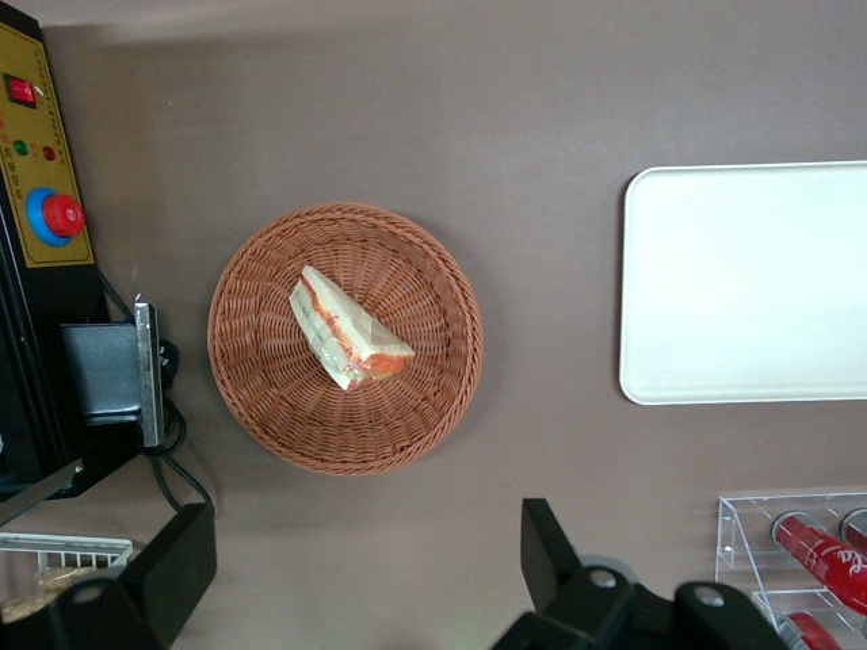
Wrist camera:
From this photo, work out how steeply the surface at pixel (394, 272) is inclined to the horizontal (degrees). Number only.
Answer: 3
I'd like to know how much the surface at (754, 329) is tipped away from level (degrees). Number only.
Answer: 0
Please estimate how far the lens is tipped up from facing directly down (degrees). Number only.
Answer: 10
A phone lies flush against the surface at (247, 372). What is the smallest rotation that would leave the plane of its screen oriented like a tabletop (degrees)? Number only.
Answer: 59
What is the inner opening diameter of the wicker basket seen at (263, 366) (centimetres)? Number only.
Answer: 27
